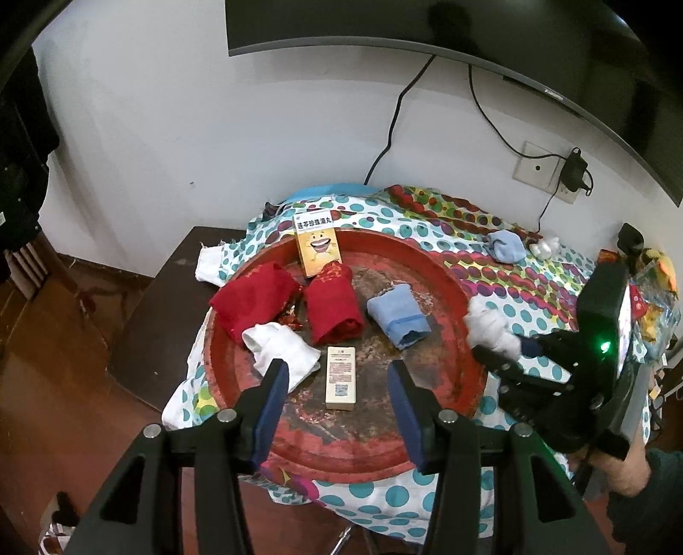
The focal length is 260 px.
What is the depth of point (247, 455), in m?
0.062
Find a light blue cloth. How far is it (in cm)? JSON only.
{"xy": [397, 313], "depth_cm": 28.3}
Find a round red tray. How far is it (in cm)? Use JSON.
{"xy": [316, 444], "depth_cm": 22.8}
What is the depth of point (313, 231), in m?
0.333
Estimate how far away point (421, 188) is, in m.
0.454
